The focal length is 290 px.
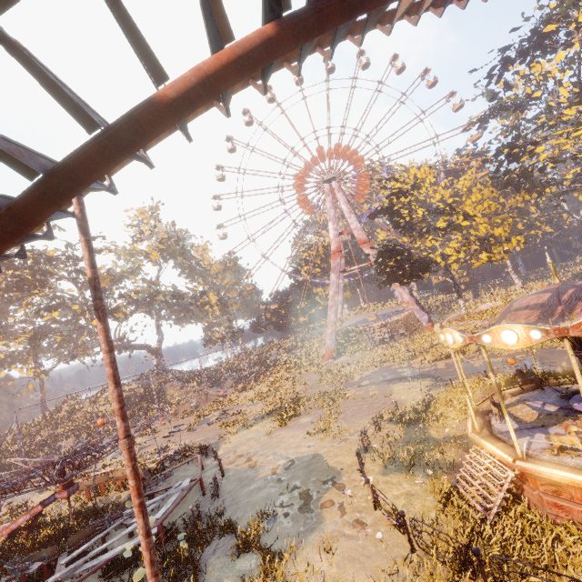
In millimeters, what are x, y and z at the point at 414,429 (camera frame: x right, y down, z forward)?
(6163, 6936, 14555)

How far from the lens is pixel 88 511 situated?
14492 mm

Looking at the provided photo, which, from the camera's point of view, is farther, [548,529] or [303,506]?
[303,506]

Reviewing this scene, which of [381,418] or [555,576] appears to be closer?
[555,576]

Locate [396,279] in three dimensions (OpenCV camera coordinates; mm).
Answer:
(10751, -1154, 29531)

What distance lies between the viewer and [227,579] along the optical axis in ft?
28.2

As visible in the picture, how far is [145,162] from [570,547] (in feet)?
40.2

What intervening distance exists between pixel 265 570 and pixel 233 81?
1178cm

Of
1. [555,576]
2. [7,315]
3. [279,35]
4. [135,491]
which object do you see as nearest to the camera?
[279,35]

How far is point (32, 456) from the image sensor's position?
32.6 m

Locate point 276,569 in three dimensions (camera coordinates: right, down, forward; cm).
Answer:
(-40, 790, 825)

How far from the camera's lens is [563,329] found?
6.66 metres

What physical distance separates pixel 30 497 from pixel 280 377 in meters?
24.5

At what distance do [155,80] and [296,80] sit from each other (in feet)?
190

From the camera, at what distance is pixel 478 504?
855 cm

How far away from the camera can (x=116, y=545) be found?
12.6 meters

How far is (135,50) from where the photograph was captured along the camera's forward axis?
3.10m

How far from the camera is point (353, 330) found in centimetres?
4431

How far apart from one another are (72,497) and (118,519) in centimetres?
1044

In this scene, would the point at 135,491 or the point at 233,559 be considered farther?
the point at 233,559

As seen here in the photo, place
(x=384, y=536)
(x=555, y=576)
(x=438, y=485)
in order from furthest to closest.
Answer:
(x=438, y=485), (x=384, y=536), (x=555, y=576)

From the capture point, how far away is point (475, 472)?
29.9 feet

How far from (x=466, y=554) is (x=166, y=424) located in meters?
31.6
